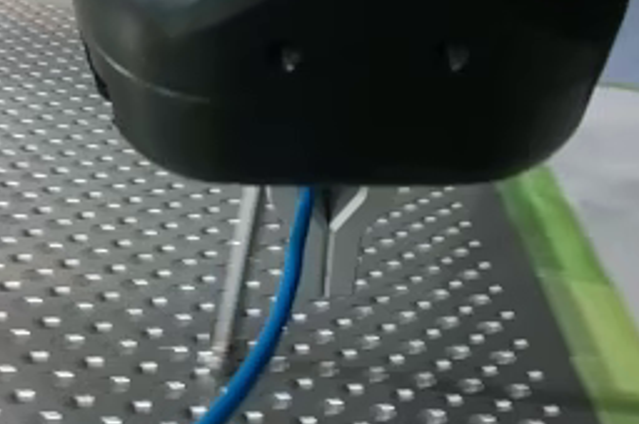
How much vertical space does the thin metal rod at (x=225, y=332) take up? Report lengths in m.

Approx. 0.08m.

